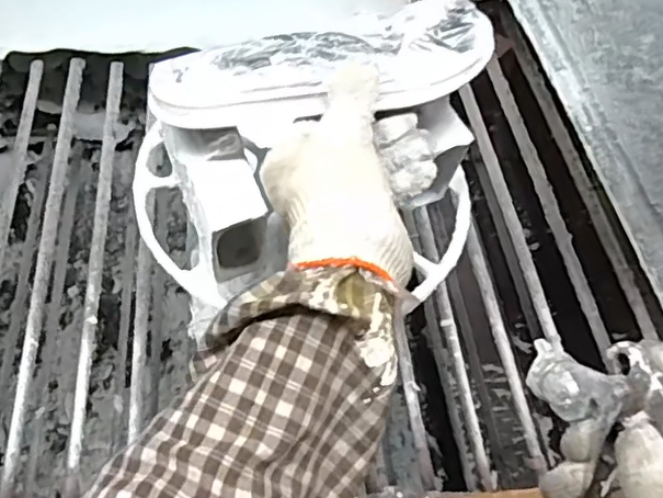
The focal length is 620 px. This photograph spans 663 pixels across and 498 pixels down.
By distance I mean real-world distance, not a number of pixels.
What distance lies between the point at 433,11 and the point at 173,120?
7.70 inches

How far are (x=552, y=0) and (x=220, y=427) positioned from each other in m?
0.798

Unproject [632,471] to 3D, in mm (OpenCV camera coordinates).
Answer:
(145, 108, 319)

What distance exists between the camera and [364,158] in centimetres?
34.9

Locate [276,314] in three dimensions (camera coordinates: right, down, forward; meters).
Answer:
(-0.028, 0.033, 0.316)

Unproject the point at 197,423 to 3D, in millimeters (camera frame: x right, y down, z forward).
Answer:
(-64, 84, 294)

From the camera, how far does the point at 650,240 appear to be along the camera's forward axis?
700mm

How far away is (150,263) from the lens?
809 millimetres

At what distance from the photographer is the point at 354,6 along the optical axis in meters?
1.086

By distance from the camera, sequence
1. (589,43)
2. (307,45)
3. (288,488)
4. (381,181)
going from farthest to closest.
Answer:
(589,43) → (307,45) → (381,181) → (288,488)

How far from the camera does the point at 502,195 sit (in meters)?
0.948

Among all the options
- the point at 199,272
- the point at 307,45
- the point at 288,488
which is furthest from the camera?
the point at 199,272

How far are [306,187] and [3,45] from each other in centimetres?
85.1

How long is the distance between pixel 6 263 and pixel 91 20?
1.862ft

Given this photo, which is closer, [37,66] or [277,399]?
[277,399]

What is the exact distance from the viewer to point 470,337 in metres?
1.197

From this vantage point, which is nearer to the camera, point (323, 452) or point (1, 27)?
point (323, 452)

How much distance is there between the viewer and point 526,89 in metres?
1.053

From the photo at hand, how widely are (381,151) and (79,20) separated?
822 millimetres

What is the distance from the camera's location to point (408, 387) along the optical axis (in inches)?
29.89

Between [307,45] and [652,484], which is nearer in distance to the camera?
[652,484]

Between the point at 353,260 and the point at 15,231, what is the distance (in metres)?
1.183

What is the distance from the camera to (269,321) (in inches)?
12.52
